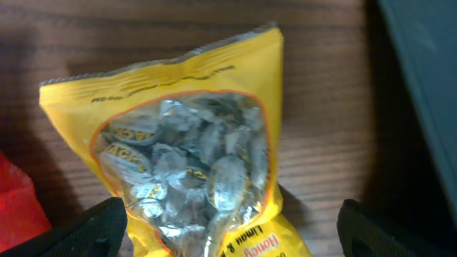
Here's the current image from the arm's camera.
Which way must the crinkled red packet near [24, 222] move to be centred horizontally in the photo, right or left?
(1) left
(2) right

(2) right

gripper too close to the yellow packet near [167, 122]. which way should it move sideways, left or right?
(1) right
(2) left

(1) right

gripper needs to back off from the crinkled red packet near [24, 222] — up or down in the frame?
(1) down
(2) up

(2) up

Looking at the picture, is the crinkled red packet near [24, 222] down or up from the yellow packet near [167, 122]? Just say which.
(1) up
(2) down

(2) down

